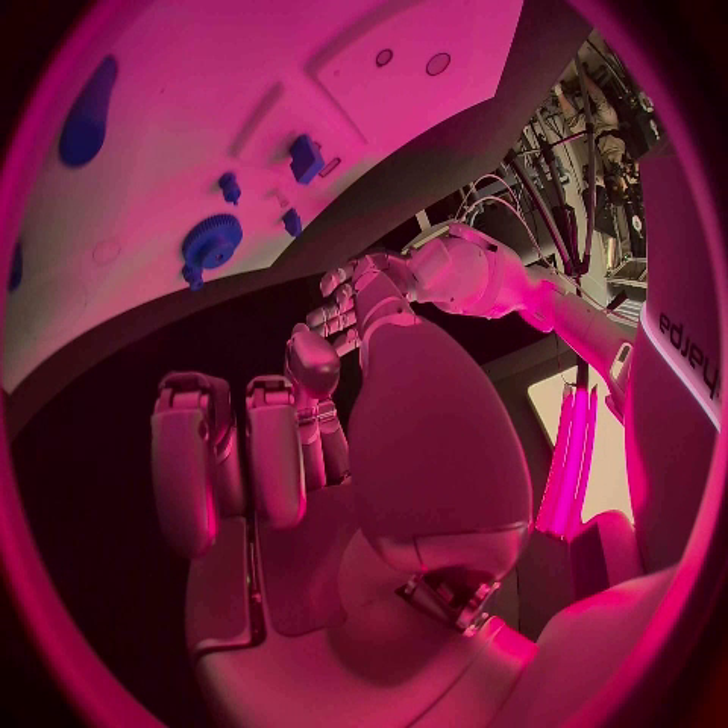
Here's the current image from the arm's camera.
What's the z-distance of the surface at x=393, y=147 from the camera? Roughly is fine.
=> 19 cm
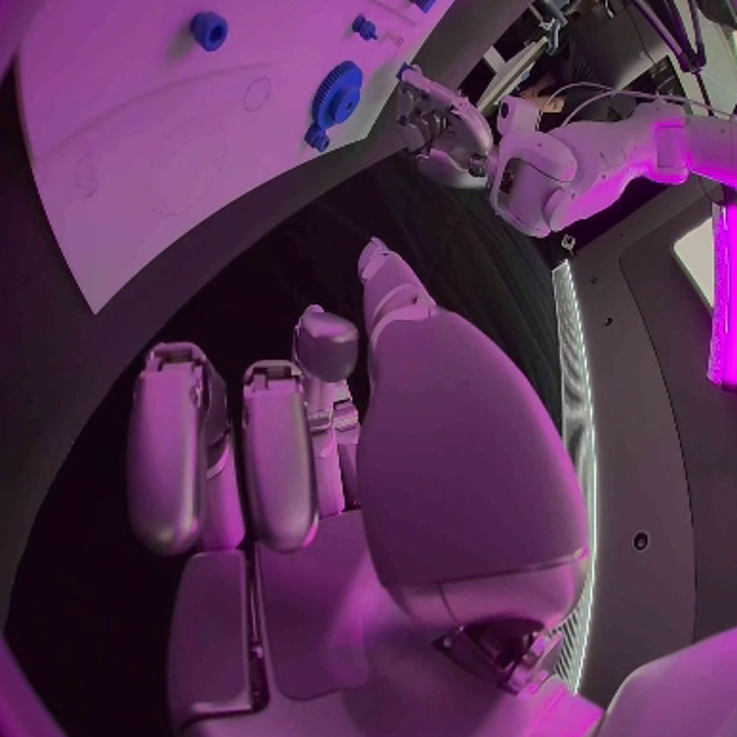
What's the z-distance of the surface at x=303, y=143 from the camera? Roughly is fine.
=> 23 cm
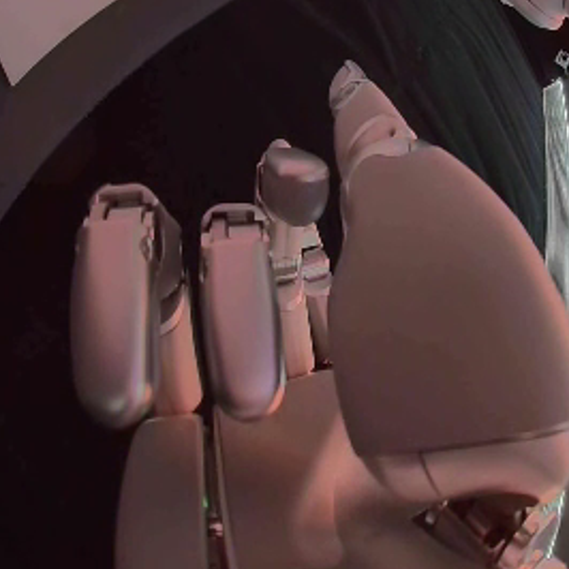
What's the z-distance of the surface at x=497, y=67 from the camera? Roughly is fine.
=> 133 cm
